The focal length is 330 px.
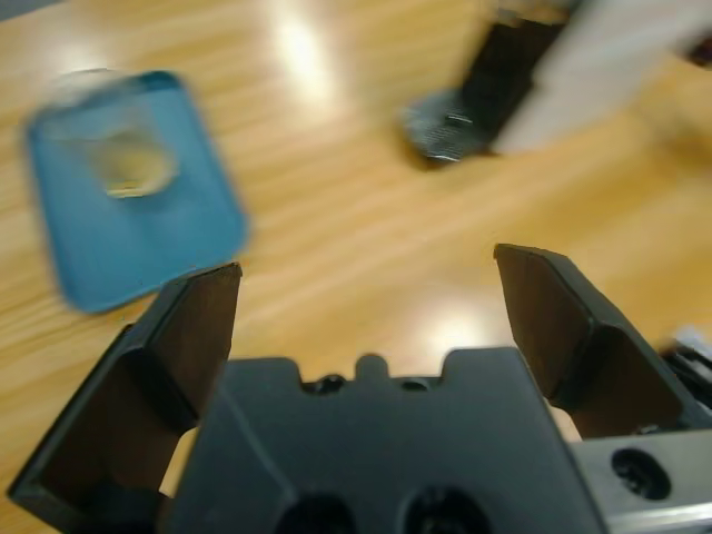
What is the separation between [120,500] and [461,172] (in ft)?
1.280

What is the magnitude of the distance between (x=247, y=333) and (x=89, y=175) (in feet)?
0.754

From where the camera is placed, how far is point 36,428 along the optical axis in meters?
0.262

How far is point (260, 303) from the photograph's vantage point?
0.311 metres

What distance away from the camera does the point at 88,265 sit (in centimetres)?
30.3

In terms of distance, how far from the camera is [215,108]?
363mm

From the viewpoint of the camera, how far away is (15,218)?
307mm

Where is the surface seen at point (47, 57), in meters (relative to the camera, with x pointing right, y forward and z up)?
(-0.364, 0.361, 0.266)

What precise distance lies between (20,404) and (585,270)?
54.7cm

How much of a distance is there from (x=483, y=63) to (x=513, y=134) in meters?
0.075

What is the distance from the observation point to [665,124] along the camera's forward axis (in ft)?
1.407

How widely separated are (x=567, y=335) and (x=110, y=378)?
101mm

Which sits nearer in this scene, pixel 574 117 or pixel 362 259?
pixel 362 259

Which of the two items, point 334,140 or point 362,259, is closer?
point 362,259

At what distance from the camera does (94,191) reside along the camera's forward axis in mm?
323

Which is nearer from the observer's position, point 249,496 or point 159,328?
point 249,496

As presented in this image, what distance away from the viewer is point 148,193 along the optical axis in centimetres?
32.5

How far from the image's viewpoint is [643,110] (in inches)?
16.96

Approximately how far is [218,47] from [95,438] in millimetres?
466

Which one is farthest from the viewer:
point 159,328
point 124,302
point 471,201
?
point 471,201

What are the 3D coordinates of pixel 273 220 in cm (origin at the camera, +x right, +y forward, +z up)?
(-9.2, 33.5, 6.9)

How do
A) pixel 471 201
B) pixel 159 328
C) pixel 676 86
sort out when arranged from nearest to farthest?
pixel 159 328 < pixel 471 201 < pixel 676 86

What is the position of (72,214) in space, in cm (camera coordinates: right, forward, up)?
(-28.0, 31.5, 7.2)
